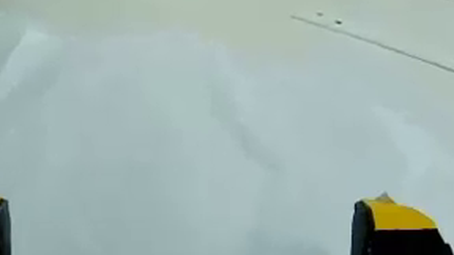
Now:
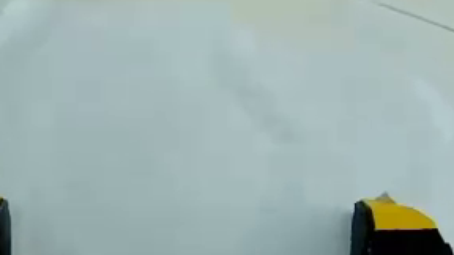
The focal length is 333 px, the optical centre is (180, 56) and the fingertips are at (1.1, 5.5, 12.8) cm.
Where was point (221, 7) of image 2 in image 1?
[219, 46]
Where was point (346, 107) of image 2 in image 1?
[328, 143]
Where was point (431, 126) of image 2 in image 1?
[408, 160]
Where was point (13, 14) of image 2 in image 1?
[20, 41]
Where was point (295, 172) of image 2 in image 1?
[279, 198]
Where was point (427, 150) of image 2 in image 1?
[405, 180]
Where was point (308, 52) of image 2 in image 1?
[296, 92]
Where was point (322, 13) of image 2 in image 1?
[310, 48]
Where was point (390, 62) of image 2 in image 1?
[372, 100]
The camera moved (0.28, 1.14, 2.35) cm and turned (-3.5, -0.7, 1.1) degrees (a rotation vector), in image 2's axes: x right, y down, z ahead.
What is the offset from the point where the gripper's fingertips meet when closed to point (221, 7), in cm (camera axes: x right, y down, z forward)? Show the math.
Same point in image 1: (219, 46)
Lens distortion: too large to triangulate
Estimated depth ≈ 30.3 cm
Right of the camera = (x - centre x) · depth / focal length = (221 - 180) · 30.3 / 333 = 3.7 cm
Down from the camera = (y - centre y) · depth / focal length = (7 - 56) · 30.3 / 333 = -4.5 cm
From the fingertips = (right, down, depth) - fingertips = (3.7, -4.5, 30.3) - (1.1, 5.5, 12.8) = (2.6, -10.0, 17.5) cm
If I closed now, would that point be between the fingertips? no
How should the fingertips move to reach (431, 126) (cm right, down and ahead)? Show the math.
Same point in image 1: (408, 160)
Lens distortion: too large to triangulate
Estimated depth ≈ 15.0 cm
Right of the camera ≈ 14.6 cm
Down from the camera ≈ 4.1 cm
From the fingertips = (right, down, depth) - fingertips = (14.6, 4.1, 15.0) - (1.1, 5.5, 12.8) = (13.5, -1.4, 2.2) cm
If I closed now, would that point be between the fingertips? no
